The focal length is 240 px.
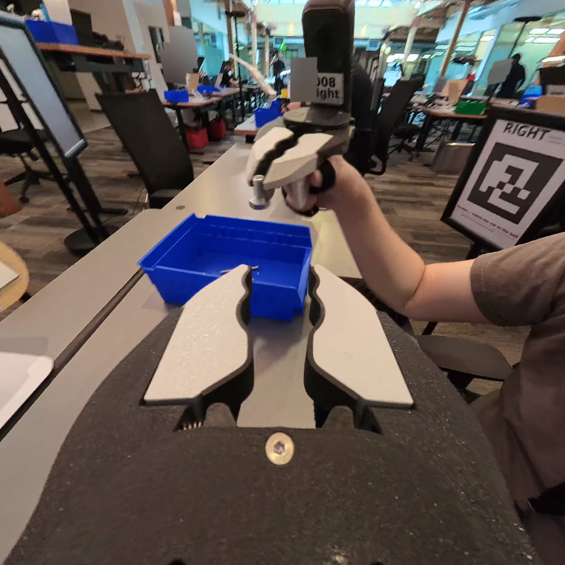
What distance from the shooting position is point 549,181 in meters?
0.507

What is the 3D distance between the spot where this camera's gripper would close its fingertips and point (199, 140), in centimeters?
491.4

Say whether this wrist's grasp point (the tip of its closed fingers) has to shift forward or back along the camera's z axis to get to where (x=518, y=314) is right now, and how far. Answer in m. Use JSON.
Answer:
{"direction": "forward", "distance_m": 0.162}

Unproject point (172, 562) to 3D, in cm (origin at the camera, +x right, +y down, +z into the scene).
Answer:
(-1.7, 4.3, 3.6)

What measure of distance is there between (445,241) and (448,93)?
3230mm

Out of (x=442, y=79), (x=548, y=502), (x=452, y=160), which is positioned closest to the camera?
(x=548, y=502)

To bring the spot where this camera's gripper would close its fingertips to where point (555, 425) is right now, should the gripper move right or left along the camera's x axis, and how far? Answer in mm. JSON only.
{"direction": "right", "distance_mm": 311}

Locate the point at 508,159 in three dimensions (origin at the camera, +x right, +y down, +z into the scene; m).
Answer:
(0.540, -0.295, 0.567)

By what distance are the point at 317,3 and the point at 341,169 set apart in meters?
0.142

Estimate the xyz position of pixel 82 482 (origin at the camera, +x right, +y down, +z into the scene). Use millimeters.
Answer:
(-40, 40, 47)

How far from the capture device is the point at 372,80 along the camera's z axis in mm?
1493

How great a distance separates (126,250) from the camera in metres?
0.614

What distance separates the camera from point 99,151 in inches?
154.32

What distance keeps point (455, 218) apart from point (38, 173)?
3.783 metres

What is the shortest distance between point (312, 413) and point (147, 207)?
2662 millimetres

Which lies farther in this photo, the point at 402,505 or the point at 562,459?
the point at 562,459

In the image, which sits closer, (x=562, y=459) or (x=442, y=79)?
(x=562, y=459)

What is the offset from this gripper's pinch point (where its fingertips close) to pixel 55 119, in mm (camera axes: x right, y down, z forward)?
(-657, -465, 542)

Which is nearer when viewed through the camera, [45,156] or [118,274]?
[118,274]

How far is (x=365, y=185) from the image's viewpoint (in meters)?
0.330

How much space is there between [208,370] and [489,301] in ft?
1.302

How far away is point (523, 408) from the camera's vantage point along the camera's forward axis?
302 millimetres

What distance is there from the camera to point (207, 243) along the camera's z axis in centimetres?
60.0

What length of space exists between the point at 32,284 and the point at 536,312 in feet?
7.489

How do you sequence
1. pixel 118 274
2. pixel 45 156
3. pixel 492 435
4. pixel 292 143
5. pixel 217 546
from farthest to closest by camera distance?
1. pixel 45 156
2. pixel 118 274
3. pixel 492 435
4. pixel 292 143
5. pixel 217 546

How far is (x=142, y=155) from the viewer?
1.179 m

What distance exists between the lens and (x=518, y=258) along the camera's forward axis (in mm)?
301
